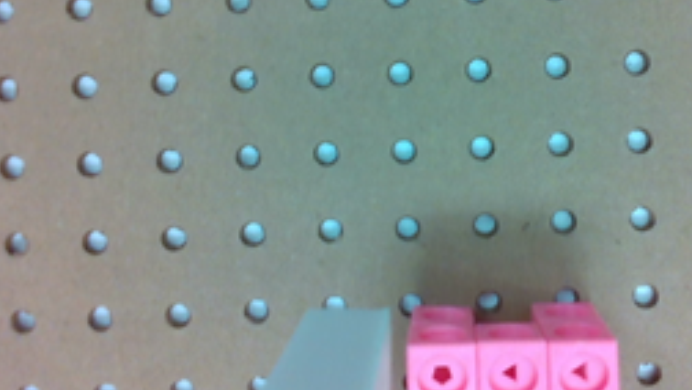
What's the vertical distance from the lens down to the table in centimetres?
27.1

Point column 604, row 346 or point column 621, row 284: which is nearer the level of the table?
point column 621, row 284

